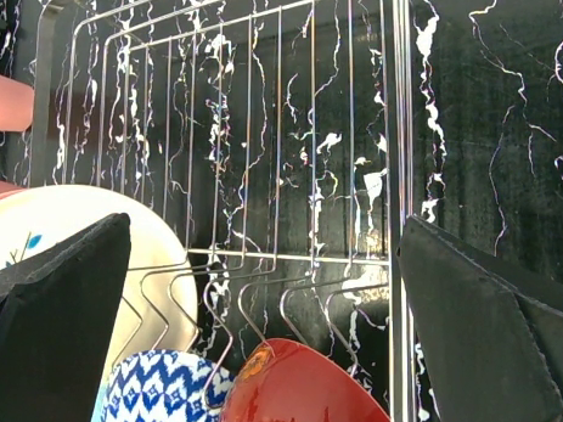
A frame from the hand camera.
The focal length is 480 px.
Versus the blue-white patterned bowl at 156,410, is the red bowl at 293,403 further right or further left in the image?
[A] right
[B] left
A
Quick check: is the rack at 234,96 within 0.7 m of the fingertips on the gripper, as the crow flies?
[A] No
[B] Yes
B
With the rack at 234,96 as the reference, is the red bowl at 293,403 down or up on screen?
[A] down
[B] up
A
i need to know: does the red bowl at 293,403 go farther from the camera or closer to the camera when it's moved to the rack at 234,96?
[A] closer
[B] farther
B
